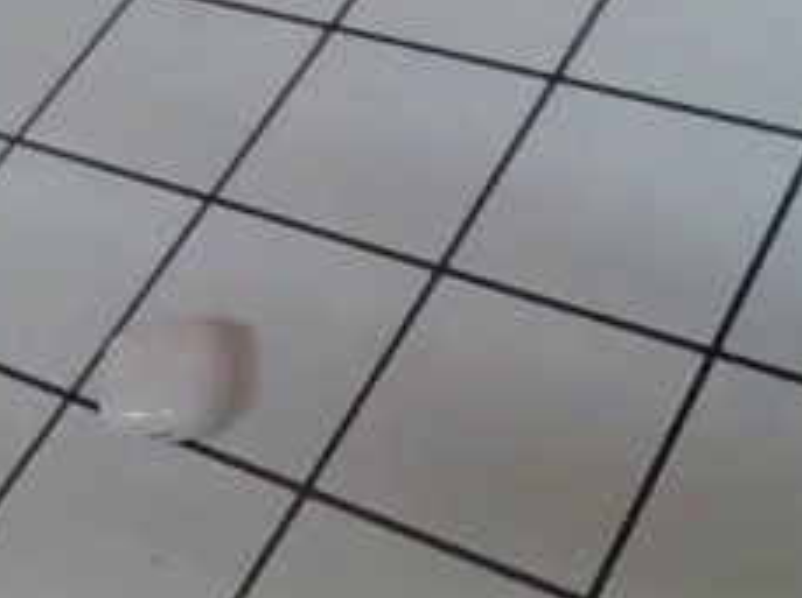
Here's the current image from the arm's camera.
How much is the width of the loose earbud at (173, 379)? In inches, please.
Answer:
Close to 2.2 in.
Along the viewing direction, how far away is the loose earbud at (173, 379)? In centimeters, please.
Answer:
I'd say 49.0 cm.
